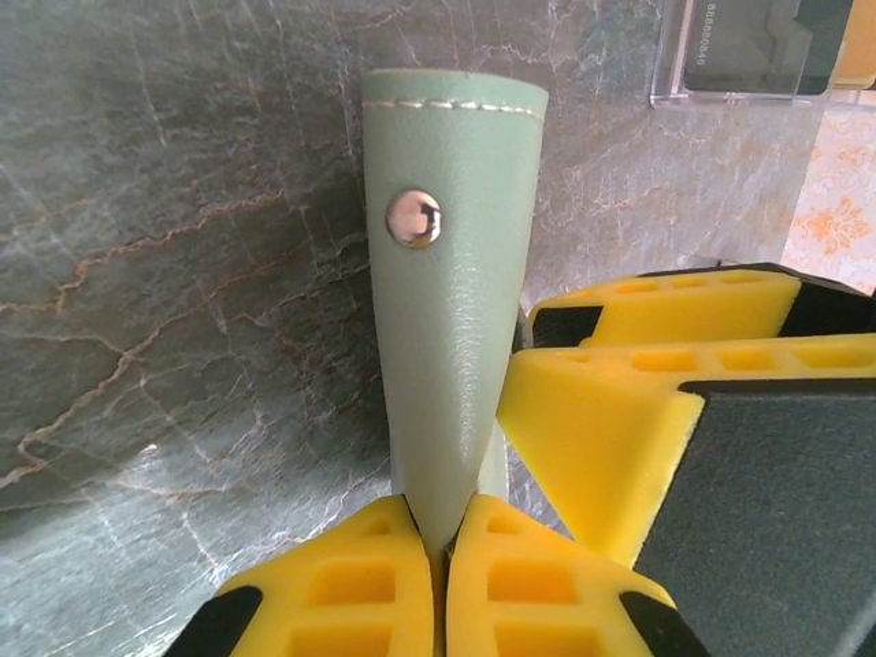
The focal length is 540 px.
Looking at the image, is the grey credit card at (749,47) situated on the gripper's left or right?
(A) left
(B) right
(B) right
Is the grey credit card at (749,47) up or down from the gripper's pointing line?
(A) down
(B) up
(B) up
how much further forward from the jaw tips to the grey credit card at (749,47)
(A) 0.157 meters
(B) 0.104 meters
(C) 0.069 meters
(A) 0.157 meters
